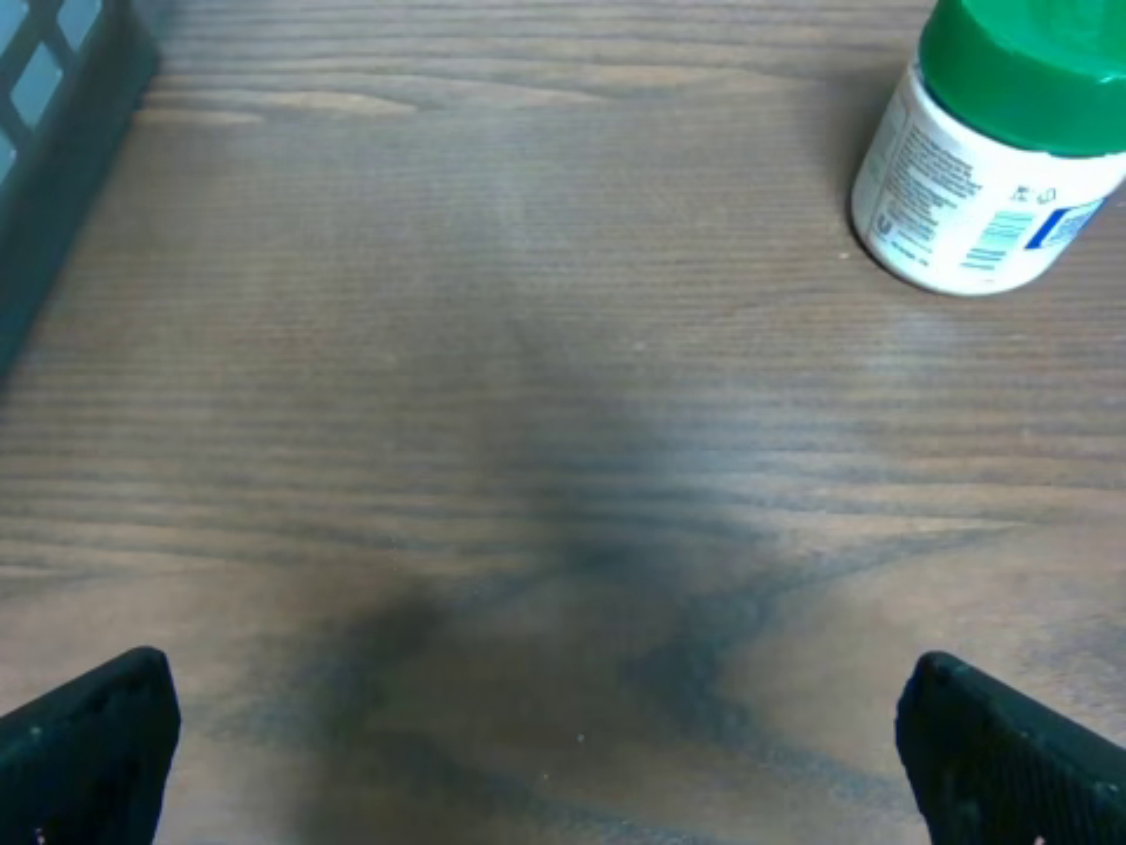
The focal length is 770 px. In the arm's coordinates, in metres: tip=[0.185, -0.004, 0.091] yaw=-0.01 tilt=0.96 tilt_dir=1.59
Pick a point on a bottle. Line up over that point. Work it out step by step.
Bottle: at (1049, 83)
Spot straight below the gripper: (540, 767)
Offset right in the image: about 0.121 m
Offset up in the image: about 0.141 m
Image right, in the arm's axes = (cos(yaw), sin(yaw)) = (cos(-0.01), sin(-0.01)) = (1.000, -0.010)
Image up, in the arm's axes = (-sin(yaw), cos(yaw)) = (0.010, 1.000)
Move = offset right * image right + offset up * image up = 0.121 * (1.000, -0.010) + 0.141 * (0.010, 1.000) = (0.122, 0.140) m
New position = tip + move = (0.185, -0.004) + (0.122, 0.140) = (0.307, 0.136) m
Distance to move = sqrt(0.122^2 + 0.140^2) = 0.186 m
Lined up before moving (within 0.02 m)? 0.186 >= 0.02, so no
